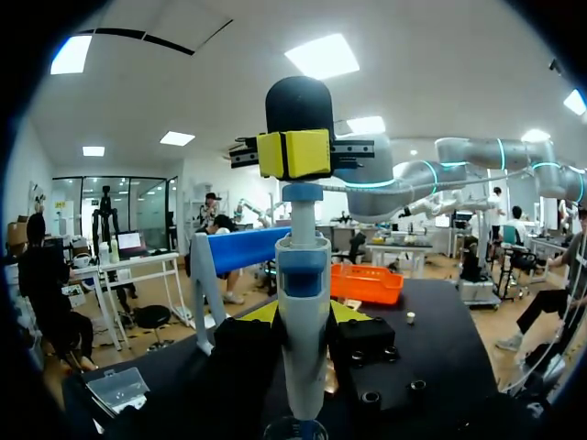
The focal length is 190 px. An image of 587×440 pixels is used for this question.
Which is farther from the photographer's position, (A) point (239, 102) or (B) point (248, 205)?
(B) point (248, 205)

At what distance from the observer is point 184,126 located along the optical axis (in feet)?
8.312

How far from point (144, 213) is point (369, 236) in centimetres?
602.8

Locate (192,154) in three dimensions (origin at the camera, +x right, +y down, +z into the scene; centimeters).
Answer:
(-268.0, -181.8, 391.2)

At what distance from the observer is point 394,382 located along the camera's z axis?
24.4cm

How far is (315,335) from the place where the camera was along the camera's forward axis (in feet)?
0.304

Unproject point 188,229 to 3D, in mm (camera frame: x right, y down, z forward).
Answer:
(-2773, 3, 4147)

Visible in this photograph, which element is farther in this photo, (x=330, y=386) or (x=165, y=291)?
(x=165, y=291)

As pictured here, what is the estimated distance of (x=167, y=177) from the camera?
4636mm

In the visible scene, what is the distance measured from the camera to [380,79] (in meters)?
1.619

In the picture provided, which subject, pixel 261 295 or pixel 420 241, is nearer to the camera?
pixel 420 241

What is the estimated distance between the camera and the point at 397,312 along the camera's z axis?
519mm

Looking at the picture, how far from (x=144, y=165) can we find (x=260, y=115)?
3.997 m

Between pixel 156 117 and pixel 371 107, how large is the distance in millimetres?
3264

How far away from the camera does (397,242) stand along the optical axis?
6.030 ft

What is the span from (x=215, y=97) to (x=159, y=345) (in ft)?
9.234

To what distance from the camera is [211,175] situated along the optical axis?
4.679 metres
